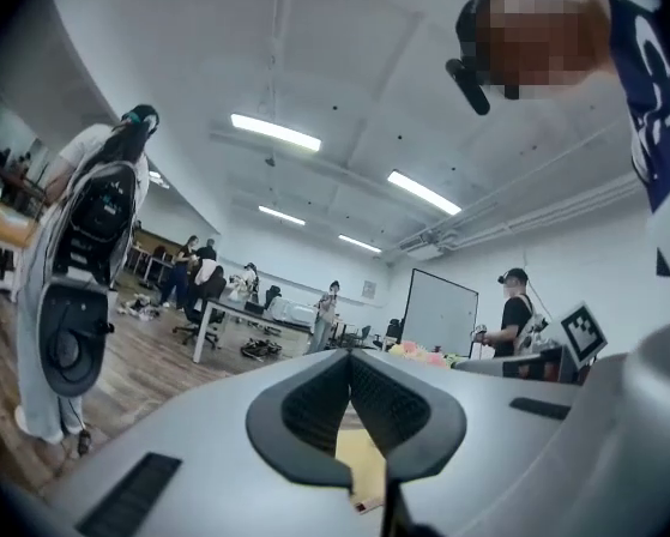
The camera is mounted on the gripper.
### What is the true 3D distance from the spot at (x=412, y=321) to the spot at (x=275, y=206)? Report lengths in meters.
It comes to 4.886 meters.

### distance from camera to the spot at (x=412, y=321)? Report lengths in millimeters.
Close to 1895 millimeters.

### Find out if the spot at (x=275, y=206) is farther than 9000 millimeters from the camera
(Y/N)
N.

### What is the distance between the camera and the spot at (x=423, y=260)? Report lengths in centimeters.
Approximately 497.5 centimeters.

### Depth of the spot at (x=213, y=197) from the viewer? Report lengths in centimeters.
Its depth is about 433.4 centimeters.

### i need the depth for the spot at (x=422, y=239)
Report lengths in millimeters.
I'd estimate 3963 millimeters.

